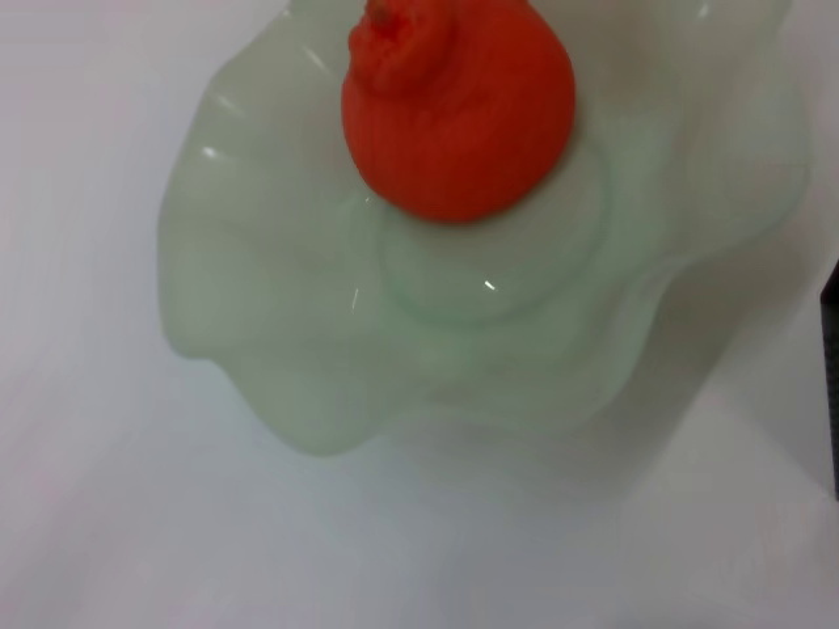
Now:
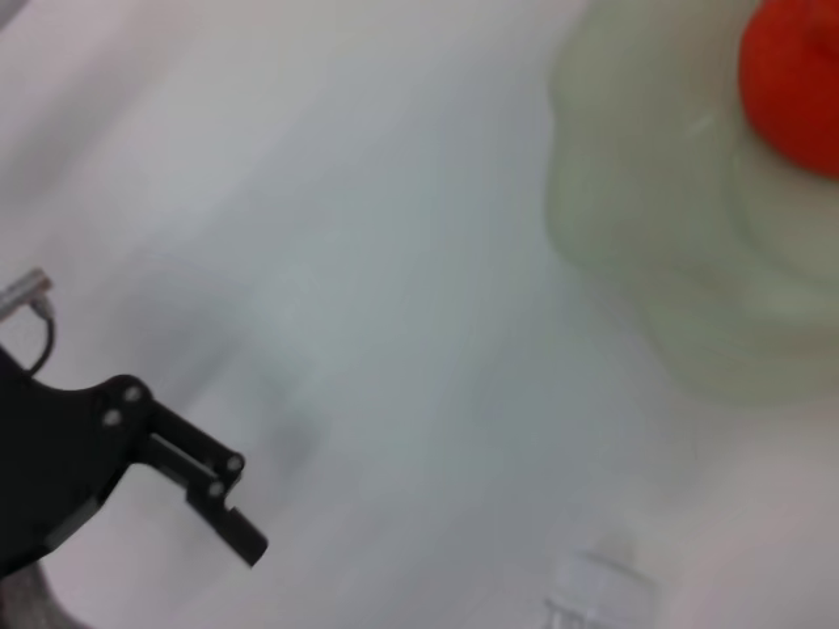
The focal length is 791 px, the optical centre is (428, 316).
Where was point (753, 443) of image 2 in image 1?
[439, 505]
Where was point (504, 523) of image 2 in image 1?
out of view
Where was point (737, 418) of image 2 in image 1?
[421, 483]
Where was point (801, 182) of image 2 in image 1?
[441, 236]
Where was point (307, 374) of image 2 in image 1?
[5, 575]
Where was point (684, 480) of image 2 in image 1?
[380, 568]
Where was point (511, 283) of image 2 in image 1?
[202, 412]
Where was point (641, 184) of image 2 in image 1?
[291, 273]
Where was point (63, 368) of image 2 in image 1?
out of view
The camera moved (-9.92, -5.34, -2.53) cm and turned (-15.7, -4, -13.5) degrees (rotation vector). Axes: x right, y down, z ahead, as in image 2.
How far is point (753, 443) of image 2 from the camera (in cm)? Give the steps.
Same point in image 1: (439, 505)
Lens distortion: small
With the camera's turn undone = (439, 505) rotated by (15.7, 4, 13.5) degrees = (475, 291)
Shift in x = 475 − 753 = -278 px
Pixels from centre = 475 − 428 = 47 px
Depth = (focal length × move right − pixels from centre × move ahead) ÷ shift = (791 × (-9.92) − 47 × (-2.53)) ÷ (-278) = (-7846.72 − (-118.91)) ÷ (-278) = -7727.81 ÷ (-278) = 27.8 cm
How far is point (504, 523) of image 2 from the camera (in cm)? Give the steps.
Same point in image 1: out of view, so can't triangulate
Depth by eye ≈ 30.8 cm
